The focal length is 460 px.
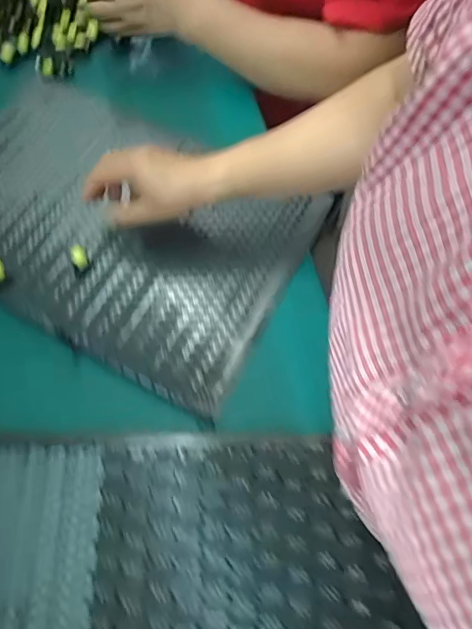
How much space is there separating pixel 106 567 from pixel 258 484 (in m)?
0.133

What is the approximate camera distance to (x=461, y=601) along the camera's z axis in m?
0.175

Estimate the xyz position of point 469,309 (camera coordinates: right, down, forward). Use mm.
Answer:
(86, -2, 178)

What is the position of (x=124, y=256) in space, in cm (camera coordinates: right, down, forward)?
(-11.8, -6.2, 47.6)

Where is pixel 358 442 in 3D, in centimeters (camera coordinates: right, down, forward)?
(5.7, 6.0, 22.8)

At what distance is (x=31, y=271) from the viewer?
0.467 m

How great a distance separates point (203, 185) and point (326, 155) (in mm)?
108

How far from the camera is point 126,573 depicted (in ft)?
1.170

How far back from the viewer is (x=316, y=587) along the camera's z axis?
1.183 ft

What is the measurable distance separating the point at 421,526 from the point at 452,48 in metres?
0.191

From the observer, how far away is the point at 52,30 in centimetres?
57.8

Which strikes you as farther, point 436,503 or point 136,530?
point 136,530

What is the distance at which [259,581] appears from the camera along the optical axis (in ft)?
1.184

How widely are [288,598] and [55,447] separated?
0.734ft

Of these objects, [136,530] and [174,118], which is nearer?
[136,530]

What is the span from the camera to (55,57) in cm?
56.3

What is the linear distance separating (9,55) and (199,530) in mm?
610

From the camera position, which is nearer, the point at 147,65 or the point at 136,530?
the point at 136,530

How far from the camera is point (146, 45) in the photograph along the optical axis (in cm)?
58.0

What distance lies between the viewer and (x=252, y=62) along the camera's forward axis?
51.8cm

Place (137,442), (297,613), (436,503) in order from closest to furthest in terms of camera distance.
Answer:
(436,503) < (297,613) < (137,442)

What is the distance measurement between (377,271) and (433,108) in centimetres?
7.5

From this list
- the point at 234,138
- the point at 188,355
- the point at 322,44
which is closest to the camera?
the point at 188,355
